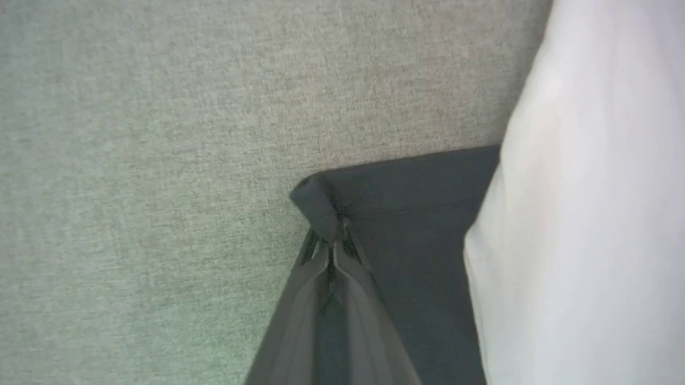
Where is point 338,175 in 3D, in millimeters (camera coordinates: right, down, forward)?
(-1, -4, 109)

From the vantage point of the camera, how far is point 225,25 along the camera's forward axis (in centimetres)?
11.3

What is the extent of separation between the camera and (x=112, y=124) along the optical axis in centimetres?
11.2

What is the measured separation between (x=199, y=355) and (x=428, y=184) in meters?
0.121

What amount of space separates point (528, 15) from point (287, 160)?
123 millimetres

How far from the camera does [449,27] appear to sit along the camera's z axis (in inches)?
4.39

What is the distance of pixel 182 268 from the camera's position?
0.361ft

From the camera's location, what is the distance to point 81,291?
4.36 inches

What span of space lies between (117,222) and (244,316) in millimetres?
68

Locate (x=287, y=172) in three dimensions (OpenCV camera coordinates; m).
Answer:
(-0.022, -0.005, 0.110)

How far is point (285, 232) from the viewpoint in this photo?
110mm

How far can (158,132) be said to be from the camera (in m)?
0.111

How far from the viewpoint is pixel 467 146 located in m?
0.110

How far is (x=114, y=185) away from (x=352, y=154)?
0.337 feet

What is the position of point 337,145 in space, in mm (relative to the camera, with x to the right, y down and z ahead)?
(-1, -17, 110)

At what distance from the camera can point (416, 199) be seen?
0.109 m

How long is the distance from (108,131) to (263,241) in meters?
0.083

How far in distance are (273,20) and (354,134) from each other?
6.1cm
